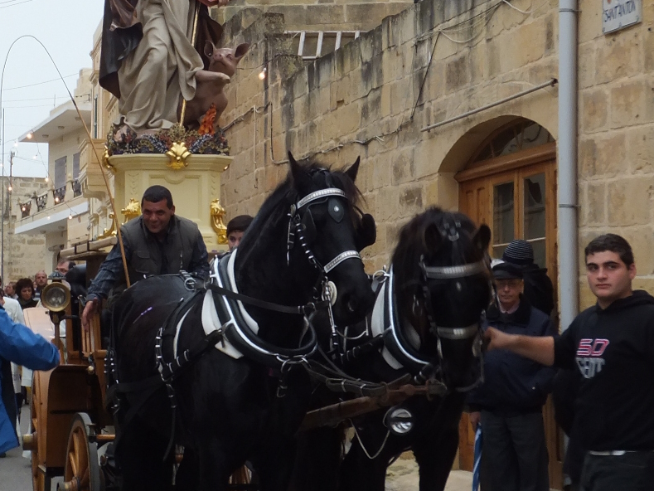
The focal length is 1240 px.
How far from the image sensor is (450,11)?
9.87 m

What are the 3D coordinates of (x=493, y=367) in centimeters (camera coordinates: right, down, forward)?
(105, 77, 789)

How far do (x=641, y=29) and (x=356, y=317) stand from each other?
354 cm

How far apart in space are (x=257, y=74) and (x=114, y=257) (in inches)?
316

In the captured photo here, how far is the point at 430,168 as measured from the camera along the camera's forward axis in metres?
10.2

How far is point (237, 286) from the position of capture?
218 inches

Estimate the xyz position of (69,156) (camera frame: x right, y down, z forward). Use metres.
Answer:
(-10.25, -3.54, 49.01)

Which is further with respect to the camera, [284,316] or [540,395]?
[540,395]

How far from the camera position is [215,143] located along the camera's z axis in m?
11.5

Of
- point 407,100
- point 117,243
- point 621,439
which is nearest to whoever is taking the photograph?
point 621,439

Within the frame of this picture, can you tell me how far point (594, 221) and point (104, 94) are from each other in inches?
1341

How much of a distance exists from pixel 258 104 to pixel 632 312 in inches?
412

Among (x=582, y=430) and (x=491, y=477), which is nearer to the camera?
(x=582, y=430)

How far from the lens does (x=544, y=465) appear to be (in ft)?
25.5

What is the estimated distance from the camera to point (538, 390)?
776cm

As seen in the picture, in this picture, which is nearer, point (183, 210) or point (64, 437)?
point (64, 437)

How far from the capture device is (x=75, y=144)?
48546mm

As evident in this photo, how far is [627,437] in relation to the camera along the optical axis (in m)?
4.59

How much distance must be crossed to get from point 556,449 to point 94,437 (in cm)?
333

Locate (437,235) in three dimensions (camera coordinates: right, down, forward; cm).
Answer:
(47, -4, 528)

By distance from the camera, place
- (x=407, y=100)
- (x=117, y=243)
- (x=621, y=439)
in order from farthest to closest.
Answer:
(x=407, y=100), (x=117, y=243), (x=621, y=439)

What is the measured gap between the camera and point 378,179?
11315 mm

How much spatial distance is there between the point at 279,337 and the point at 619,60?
3459 millimetres
